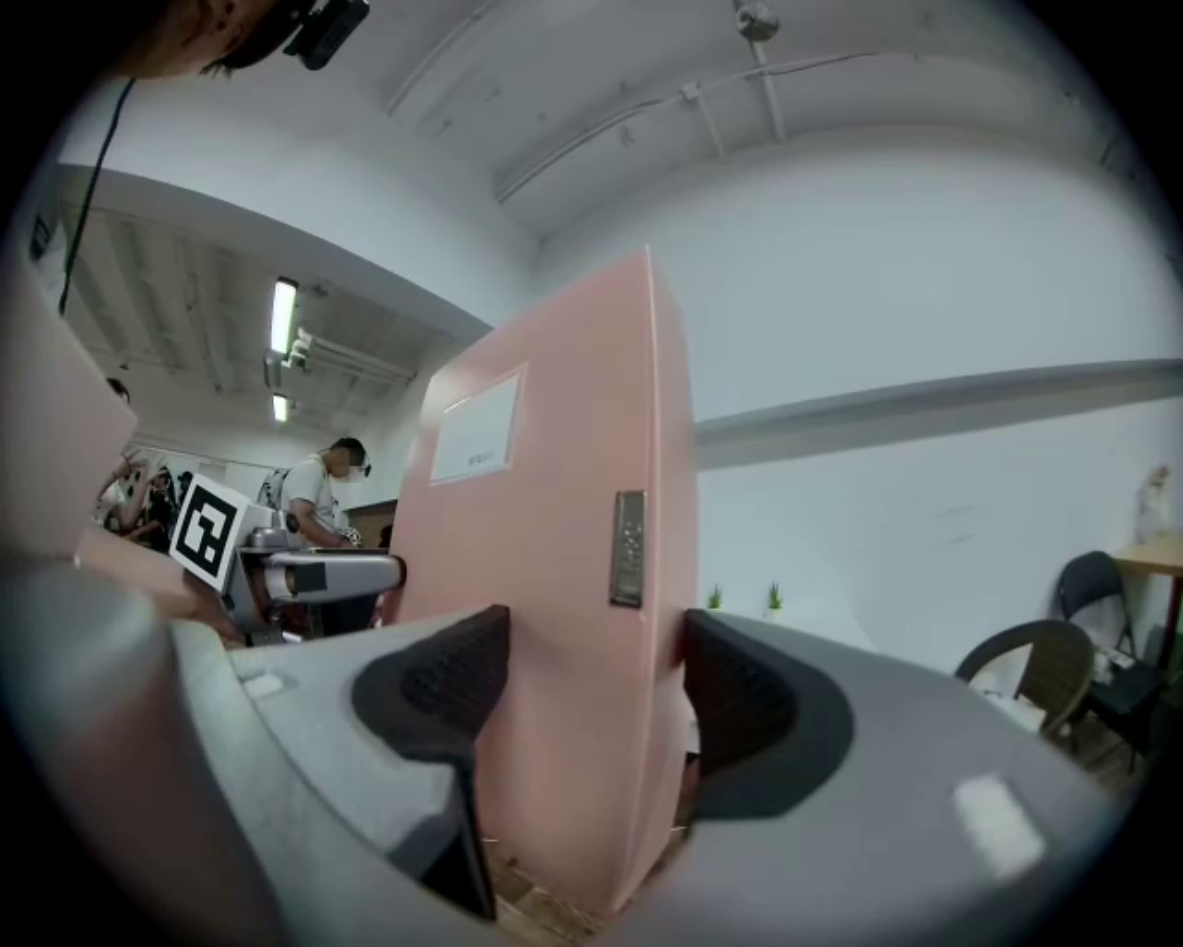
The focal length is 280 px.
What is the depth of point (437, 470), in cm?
13.8
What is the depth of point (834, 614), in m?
0.738
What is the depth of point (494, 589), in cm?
10.1
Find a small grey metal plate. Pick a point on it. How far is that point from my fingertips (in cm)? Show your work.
Where the fingertips would meet: at (575, 603), depth: about 10.7 cm
Small grey metal plate: at (629, 550), depth: about 8.1 cm
Ahead = object depth - fingertip depth = 8.1 - 10.7 = -2.6 cm
Right of the fingertips: about 1.8 cm
Down from the fingertips: about -3.0 cm
Straight-line distance = sqrt(ahead^2 + right^2 + down^2) = sqrt((-2.6)^2 + 1.8^2 + (-3.0)^2) = 4.4 cm
